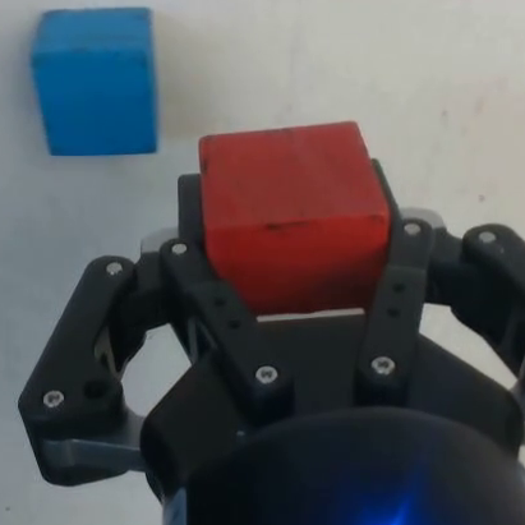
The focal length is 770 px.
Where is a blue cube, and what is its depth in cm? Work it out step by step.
Position in the image: (95, 78)
Edges: (35, 85), (155, 79)
Apparent span = sqrt((155 - 35)**2 + (85 - 79)**2) = 120 px
Physical span ~ 5.1 cm
Distance = focal length * physical span / apparent span = 770 * 5.1 / 120 = 32.7 cm
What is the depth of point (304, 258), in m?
0.187
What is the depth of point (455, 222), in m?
0.438
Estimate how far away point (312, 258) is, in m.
0.187
